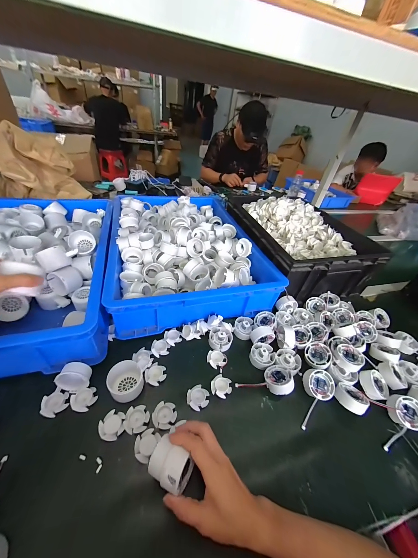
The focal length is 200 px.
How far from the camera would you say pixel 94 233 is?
0.61 m

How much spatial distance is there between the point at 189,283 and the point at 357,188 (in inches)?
65.73

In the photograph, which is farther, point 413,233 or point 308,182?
point 308,182

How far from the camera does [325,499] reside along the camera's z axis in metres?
0.30

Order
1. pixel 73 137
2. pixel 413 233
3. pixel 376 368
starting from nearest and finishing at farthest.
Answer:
pixel 376 368 < pixel 413 233 < pixel 73 137

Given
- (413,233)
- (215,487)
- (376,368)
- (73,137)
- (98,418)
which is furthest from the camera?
(73,137)

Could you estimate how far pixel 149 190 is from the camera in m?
1.17

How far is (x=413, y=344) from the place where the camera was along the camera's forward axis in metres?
0.52

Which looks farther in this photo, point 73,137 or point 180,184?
point 73,137

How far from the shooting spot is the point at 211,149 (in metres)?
1.48

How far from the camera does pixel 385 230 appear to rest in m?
1.08

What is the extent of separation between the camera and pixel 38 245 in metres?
0.47

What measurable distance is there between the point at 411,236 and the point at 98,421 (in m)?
1.48

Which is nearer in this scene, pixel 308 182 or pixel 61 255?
pixel 61 255

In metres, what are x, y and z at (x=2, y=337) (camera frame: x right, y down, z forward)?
(-0.316, 0.090, 0.313)

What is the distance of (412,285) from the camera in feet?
2.18

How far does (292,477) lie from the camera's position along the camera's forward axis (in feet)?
1.05

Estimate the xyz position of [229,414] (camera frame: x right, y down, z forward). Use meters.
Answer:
(0.038, 0.249, 0.374)

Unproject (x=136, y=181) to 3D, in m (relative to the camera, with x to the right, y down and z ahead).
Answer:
(-0.410, -0.551, 1.157)

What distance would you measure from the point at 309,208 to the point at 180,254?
1.650 feet

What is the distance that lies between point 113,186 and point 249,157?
3.235ft

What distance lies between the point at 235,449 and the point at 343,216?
1477 millimetres

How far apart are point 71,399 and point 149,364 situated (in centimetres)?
13.8
